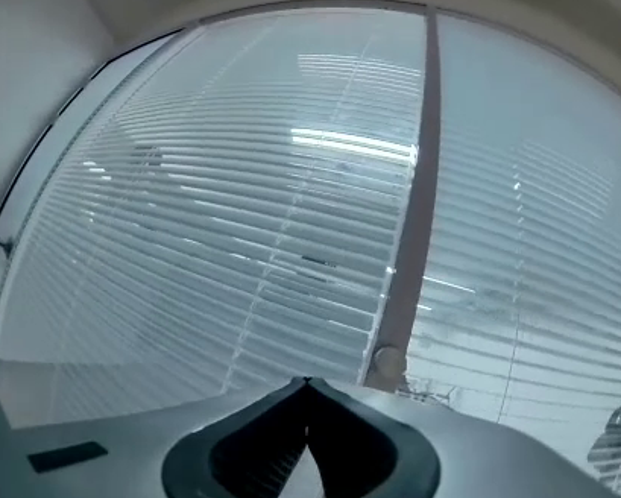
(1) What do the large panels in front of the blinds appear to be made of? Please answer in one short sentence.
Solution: The panels appear to be made of glass, as they show bright reflections.
(2) Compared with point x=254, y=327, is the knob @ x=386, y=366 farther from the camera?
Solution: no
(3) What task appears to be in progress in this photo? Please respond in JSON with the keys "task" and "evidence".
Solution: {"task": "unclear", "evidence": "The camera faces glass panels with horizontal blinds, and no manipulation of an object is evident."}
(4) Between the knob @ x=386, y=366 and the upright post @ x=413, y=211, what's the distance?
Solution: ~0.177 m
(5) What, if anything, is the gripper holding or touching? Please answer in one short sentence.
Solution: The gripper does not appear to be holding or touching any object.
(6) If I'm looking through this camera, how far away is point x=359, y=342?
Solution: That's 0.218 m.
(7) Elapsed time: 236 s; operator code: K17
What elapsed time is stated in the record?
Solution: 236 s
(8) Is point x=450, y=129 or is the upright post @ x=413, y=211 the farther one from the camera?
Solution: Point x=450, y=129 is further.
